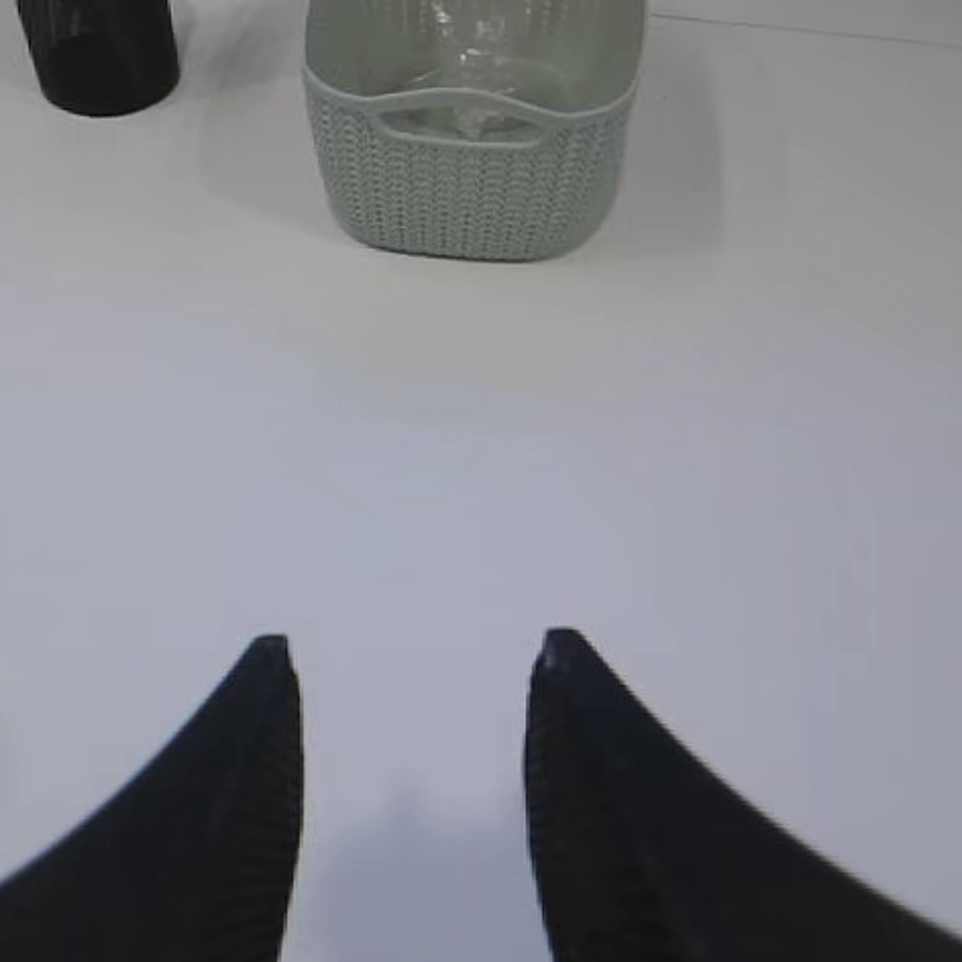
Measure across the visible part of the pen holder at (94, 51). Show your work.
Real span ≈ 7.6 cm
Edge pixels: (33, 59), (176, 59)
Apparent span = 176 − 33 = 143 px
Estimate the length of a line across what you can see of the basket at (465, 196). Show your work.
Real span ≈ 13.8 cm
Edge pixels: (312, 131), (626, 131)
Apparent span = 626 − 312 = 314 px
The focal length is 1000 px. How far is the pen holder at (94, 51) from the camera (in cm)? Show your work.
Depth = focal length × real span ÷ apparent span = 1000 × 7.6 ÷ 143 = 53.1 cm
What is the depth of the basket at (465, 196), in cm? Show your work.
Depth = focal length × real span ÷ apparent span = 1000 × 13.8 ÷ 314 = 43.9 cm
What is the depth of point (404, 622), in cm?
37.1
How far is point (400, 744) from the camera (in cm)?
34.2
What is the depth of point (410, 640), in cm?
36.6
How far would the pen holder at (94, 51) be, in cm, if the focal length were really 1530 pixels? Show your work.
Depth = focal length × real span ÷ apparent span = 1530 × 7.6 ÷ 143 = 81.3 cm
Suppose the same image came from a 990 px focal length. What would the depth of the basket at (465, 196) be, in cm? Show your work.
Depth = focal length × real span ÷ apparent span = 990 × 13.8 ÷ 314 = 43.5 cm
